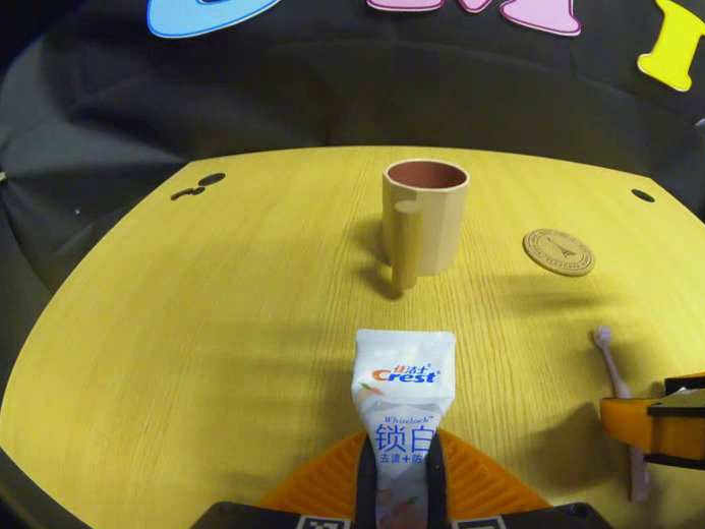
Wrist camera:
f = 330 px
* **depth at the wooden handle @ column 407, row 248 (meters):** 0.250
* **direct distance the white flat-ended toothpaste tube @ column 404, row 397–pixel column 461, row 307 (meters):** 0.164
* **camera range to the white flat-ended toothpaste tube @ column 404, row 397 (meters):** 0.127
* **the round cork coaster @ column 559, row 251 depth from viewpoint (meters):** 0.320
